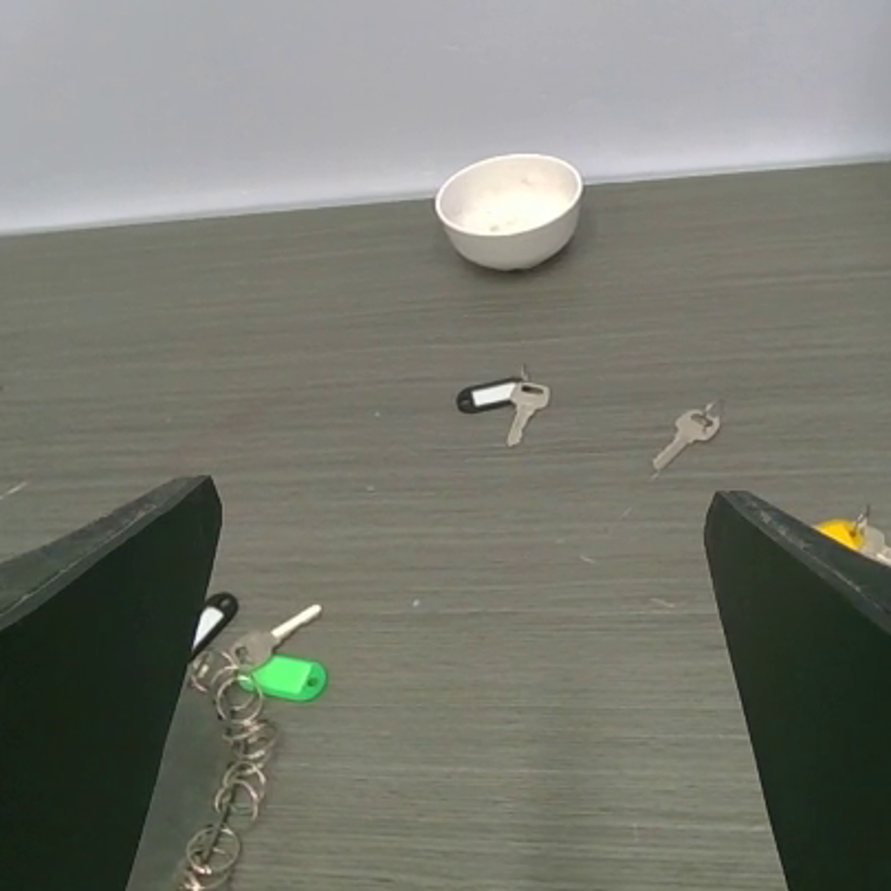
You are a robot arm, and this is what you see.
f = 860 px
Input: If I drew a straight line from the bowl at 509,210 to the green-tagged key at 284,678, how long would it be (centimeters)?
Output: approximately 39.5cm
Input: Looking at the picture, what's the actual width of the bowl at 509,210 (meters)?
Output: approximately 0.107m
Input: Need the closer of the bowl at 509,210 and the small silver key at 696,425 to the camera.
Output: the small silver key
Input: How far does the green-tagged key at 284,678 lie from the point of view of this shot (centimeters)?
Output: approximately 44.2cm
